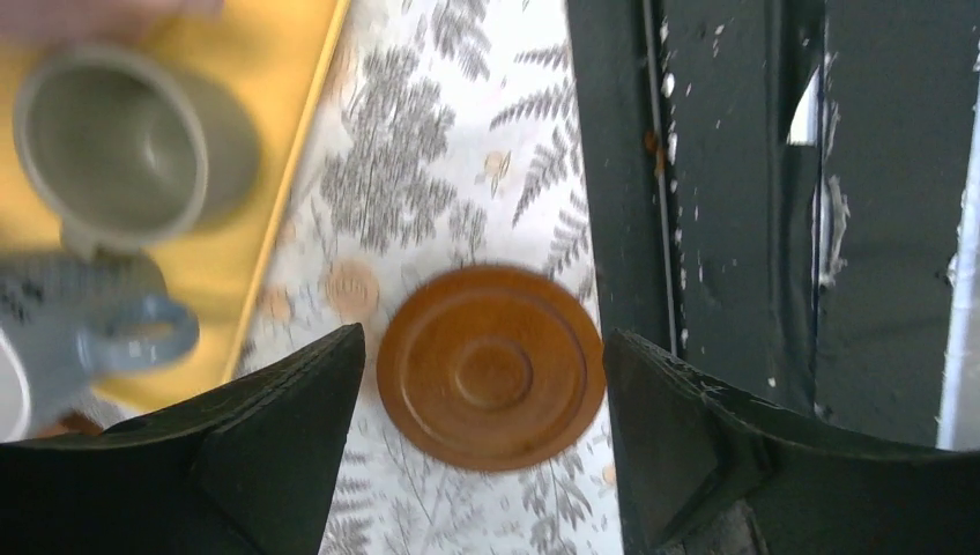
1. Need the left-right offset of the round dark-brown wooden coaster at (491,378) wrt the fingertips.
0.002 m right
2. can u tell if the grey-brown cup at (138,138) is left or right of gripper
Left
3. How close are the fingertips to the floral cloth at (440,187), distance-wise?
0.095 m
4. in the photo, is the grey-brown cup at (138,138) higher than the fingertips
Yes
